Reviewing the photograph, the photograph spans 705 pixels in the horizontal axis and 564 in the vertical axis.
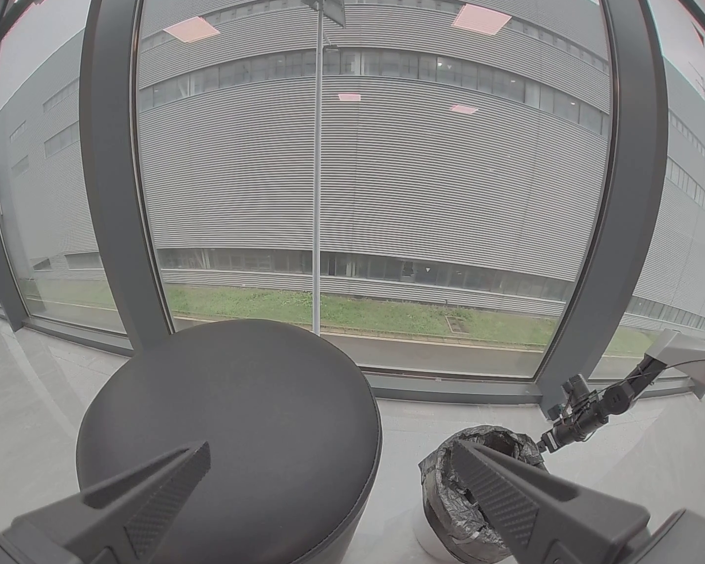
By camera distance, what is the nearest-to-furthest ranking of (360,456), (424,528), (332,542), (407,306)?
(332,542) < (360,456) < (424,528) < (407,306)

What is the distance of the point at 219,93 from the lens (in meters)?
0.555

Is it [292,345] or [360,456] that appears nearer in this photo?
[360,456]

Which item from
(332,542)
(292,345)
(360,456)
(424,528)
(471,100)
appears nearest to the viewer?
(332,542)

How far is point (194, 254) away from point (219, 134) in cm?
36.8

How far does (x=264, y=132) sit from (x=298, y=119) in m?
0.093

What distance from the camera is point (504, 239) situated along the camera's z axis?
2.187 ft

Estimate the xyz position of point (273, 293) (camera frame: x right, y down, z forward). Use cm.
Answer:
(-23.9, 3.2, 76.0)

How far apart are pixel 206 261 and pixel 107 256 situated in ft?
1.005

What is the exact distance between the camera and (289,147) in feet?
2.002

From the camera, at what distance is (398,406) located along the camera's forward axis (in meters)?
0.747

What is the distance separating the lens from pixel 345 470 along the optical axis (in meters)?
0.158

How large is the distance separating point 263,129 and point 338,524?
0.760m

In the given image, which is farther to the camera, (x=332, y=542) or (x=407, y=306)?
(x=407, y=306)

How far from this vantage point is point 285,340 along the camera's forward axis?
285mm

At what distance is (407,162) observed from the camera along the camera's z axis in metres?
0.616

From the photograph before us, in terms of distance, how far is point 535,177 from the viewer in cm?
59.9

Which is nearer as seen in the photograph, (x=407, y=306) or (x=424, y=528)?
(x=424, y=528)

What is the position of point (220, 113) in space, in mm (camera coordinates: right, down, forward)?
(-338, -463, 574)

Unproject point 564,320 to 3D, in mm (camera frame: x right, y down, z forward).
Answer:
(714, 104, 719)

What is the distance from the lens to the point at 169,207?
0.665 m

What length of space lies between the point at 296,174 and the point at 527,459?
2.666ft

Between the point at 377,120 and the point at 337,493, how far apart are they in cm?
70.4
